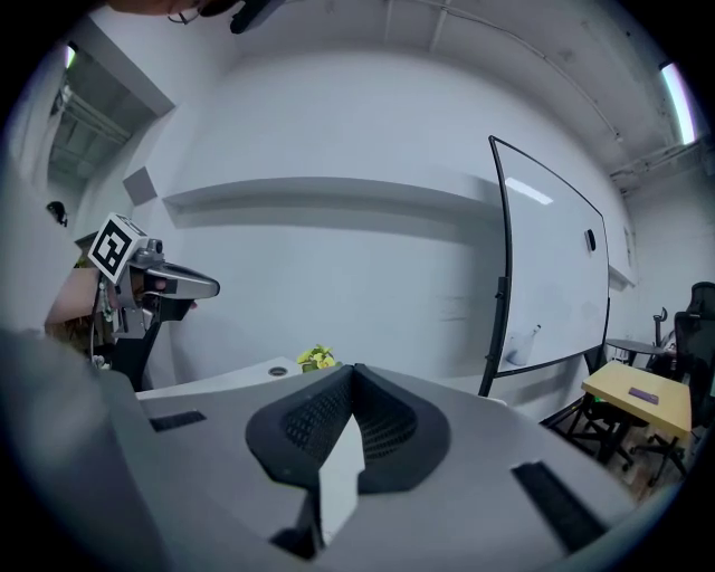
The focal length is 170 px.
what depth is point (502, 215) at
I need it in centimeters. approx. 65.5 cm
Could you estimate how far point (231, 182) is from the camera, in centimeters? approx. 57.6 cm
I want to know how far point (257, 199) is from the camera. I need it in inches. approx. 28.5 in
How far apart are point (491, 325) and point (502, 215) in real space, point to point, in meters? approx. 0.575 m
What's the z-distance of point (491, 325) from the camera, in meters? approx. 0.751 m
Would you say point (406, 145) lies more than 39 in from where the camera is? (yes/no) no
